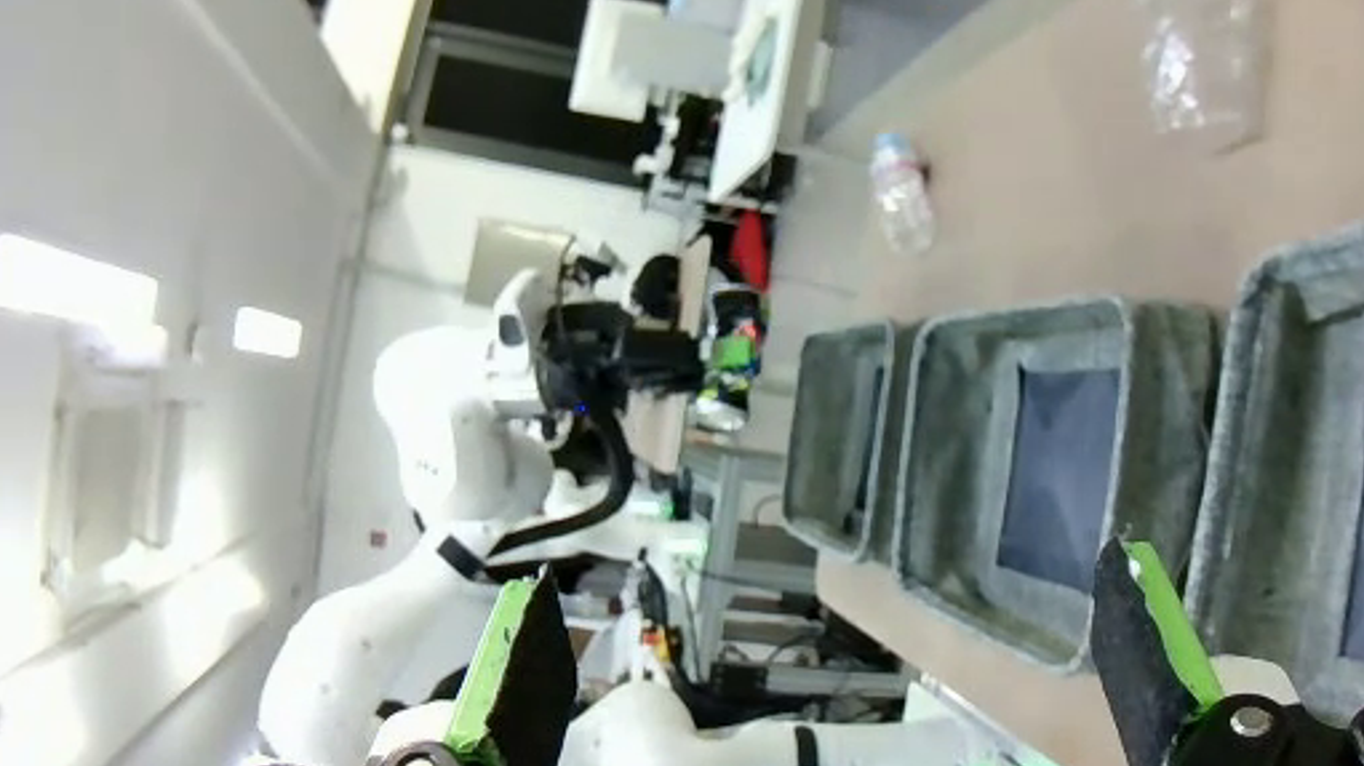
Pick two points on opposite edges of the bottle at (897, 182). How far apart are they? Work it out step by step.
Actual size ~ 13.9 cm
Endpoints: (886, 133), (915, 255)
Apparent size = sqrt((915 - 886)**2 + (255 - 133)**2) = 125 px
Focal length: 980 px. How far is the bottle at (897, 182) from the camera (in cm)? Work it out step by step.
Depth = focal length * actual size / apparent size = 980 * 13.9 / 125 = 109.0 cm
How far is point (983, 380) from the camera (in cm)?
78.3
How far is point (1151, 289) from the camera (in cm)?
62.3
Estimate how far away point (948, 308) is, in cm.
93.9
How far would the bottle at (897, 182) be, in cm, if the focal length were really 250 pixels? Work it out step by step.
Depth = focal length * actual size / apparent size = 250 * 13.9 / 125 = 27.8 cm
